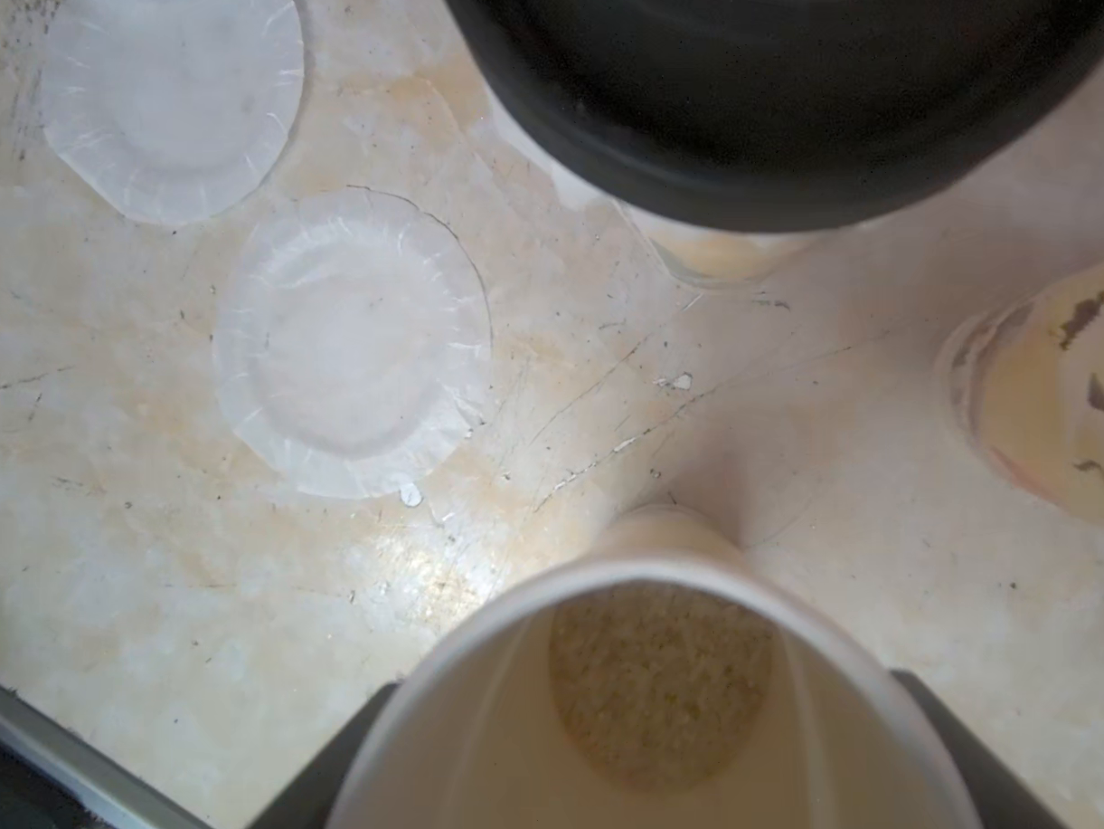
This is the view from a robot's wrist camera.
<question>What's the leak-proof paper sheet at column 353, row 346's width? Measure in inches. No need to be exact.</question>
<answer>Just about 5 inches.</answer>
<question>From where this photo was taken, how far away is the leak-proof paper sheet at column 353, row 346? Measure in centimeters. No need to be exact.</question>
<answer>About 25 centimeters.</answer>
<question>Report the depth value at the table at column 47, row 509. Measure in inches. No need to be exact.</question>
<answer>About 10 inches.</answer>
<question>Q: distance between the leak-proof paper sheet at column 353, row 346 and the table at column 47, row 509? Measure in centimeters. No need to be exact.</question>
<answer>Looks like 15 centimeters.</answer>
